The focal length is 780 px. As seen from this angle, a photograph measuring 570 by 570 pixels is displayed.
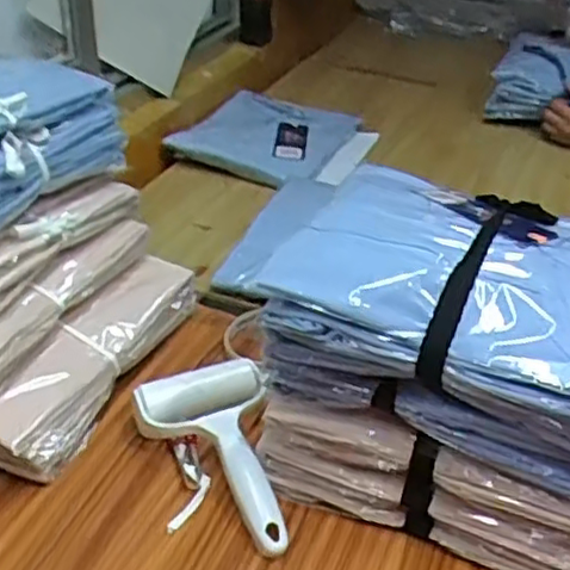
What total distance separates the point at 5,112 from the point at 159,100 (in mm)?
504

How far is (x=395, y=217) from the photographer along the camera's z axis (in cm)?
58.8

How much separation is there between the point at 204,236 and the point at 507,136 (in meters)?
0.548

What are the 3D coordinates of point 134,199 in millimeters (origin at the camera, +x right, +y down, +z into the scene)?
(-146, -83, 761)

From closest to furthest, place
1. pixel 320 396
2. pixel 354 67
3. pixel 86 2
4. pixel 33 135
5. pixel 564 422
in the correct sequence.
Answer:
pixel 564 422
pixel 320 396
pixel 33 135
pixel 86 2
pixel 354 67

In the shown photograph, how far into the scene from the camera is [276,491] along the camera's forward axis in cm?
63.6

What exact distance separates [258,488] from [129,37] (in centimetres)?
92.4

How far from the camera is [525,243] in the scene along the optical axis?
0.566 metres

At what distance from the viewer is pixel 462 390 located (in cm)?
51.3

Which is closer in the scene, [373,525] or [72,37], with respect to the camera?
[373,525]

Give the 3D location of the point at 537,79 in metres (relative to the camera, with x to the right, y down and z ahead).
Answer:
(0.395, -0.322, 1.204)

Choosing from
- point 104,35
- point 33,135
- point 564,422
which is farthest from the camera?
point 104,35

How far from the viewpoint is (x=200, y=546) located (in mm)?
605

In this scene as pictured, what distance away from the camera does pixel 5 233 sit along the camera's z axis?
662mm

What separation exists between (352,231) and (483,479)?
201 millimetres

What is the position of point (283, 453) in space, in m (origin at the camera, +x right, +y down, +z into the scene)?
(-0.001, 0.135, 0.623)

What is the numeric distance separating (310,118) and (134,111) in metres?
0.273

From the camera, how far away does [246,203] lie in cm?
107.4

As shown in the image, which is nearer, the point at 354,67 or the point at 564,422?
the point at 564,422

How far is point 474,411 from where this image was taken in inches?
20.67

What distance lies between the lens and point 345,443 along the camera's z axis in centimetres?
59.1

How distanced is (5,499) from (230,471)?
18.6cm

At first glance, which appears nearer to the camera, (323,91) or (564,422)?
(564,422)
